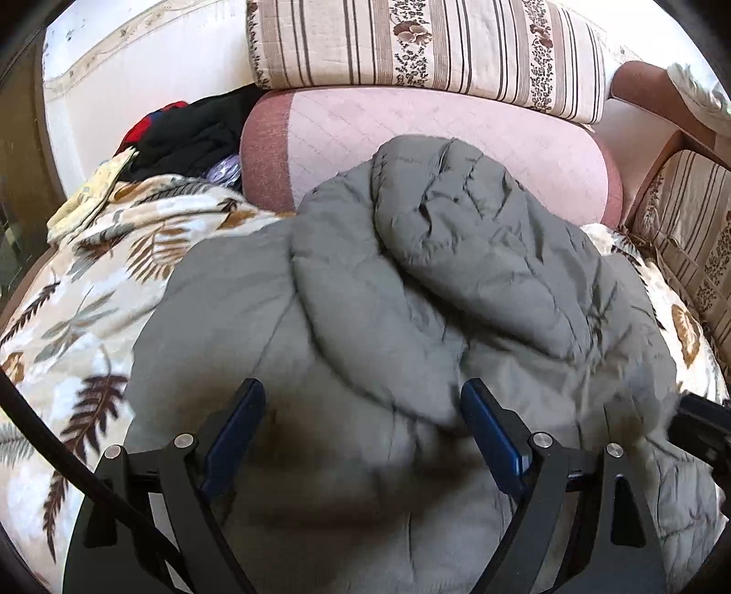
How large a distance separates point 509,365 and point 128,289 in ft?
1.287

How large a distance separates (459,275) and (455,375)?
0.051m

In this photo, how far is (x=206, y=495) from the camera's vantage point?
5.2cm

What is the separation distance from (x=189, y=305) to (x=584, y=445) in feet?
0.842

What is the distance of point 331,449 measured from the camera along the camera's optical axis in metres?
0.111

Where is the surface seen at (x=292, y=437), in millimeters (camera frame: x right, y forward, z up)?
(-32, 113, -59)

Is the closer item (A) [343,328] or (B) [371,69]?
(A) [343,328]

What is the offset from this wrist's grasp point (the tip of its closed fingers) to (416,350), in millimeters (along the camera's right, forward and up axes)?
(24, -8, 15)

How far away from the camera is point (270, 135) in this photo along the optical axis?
0.373 meters

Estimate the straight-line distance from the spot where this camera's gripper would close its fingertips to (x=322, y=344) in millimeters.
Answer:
26

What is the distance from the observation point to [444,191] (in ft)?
0.529

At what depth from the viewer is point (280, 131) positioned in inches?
14.48

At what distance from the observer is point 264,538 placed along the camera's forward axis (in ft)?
0.319

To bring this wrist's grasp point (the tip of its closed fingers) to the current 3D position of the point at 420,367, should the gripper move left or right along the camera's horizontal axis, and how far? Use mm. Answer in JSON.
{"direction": "right", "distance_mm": 25}

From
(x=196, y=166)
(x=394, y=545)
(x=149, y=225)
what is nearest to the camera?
(x=394, y=545)

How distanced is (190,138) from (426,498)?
0.661m

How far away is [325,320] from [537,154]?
483 mm

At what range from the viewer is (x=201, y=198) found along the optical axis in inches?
14.93

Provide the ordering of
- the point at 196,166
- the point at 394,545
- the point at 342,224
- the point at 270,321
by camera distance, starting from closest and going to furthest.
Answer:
the point at 394,545
the point at 270,321
the point at 342,224
the point at 196,166

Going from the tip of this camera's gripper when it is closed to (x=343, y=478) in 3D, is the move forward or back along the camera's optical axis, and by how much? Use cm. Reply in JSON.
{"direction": "back", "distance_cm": 2.0}

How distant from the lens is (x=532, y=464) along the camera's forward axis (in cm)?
6.1

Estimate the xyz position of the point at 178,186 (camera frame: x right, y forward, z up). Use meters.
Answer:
(-0.326, 0.384, 0.210)

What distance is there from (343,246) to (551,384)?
0.449 feet

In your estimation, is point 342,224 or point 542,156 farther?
point 542,156

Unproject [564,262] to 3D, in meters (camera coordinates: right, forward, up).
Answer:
(0.142, 0.160, 0.030)

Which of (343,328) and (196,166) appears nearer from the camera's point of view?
(343,328)

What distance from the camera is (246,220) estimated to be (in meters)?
0.380
